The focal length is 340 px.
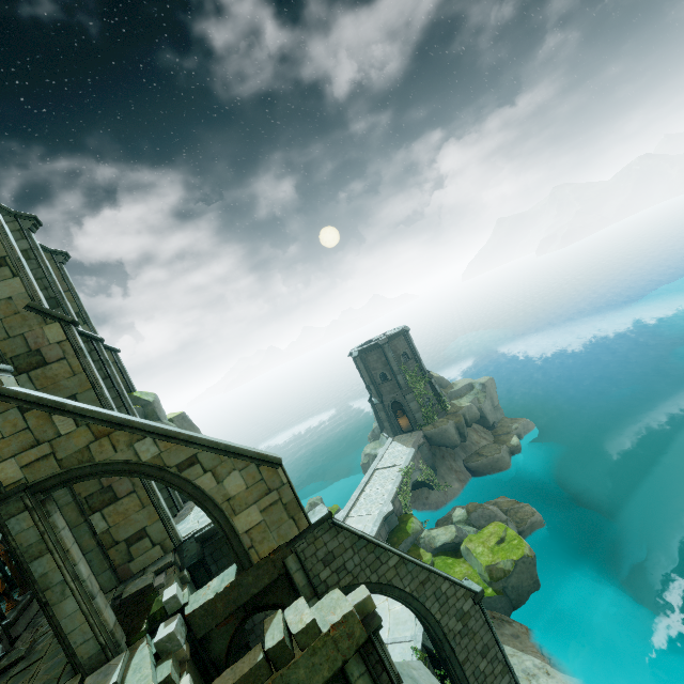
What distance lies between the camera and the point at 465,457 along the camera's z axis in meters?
32.6

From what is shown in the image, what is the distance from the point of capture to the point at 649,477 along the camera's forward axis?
106ft

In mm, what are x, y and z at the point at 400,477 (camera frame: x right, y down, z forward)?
(4582, 10636, 26906)

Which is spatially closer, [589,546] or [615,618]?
[615,618]

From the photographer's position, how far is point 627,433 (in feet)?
127

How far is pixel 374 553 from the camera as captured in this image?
11367 millimetres

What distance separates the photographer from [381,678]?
6898mm

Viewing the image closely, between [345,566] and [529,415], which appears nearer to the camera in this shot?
[345,566]

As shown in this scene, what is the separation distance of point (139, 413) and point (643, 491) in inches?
1652

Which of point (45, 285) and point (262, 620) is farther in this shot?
point (45, 285)

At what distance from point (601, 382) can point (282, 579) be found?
196ft

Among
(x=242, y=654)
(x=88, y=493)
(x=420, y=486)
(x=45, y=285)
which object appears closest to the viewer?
(x=88, y=493)

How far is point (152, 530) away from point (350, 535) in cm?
735

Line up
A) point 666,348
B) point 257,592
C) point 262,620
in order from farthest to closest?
point 666,348
point 262,620
point 257,592

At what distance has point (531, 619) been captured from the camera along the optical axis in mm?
18703

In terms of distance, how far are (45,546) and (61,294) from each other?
40.3 ft

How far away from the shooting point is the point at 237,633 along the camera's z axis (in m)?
9.58

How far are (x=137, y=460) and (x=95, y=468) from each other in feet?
3.05

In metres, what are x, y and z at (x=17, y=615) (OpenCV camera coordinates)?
(-10.93, 9.20, 11.52)

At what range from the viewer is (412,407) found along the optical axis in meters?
34.2

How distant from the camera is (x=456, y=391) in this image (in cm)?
3950

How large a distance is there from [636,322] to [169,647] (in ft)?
251

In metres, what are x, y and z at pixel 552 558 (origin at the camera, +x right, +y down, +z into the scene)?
(13.27, 13.67, 21.61)
